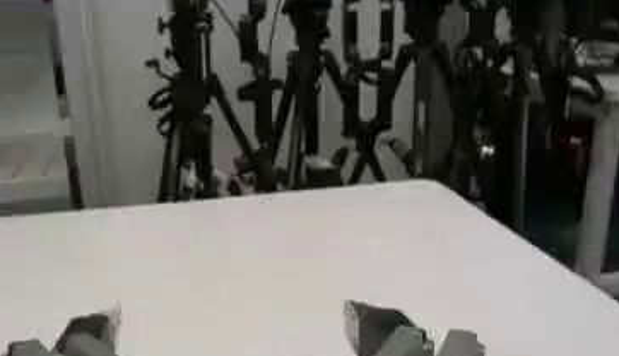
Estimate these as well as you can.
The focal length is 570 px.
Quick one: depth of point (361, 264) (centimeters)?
approx. 53.0 centimeters
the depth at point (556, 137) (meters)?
approx. 1.339 meters
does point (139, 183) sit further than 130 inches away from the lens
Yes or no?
no
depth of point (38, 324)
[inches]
approx. 16.8 inches
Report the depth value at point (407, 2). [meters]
approx. 1.315 meters
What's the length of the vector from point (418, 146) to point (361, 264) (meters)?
approx. 0.798 meters
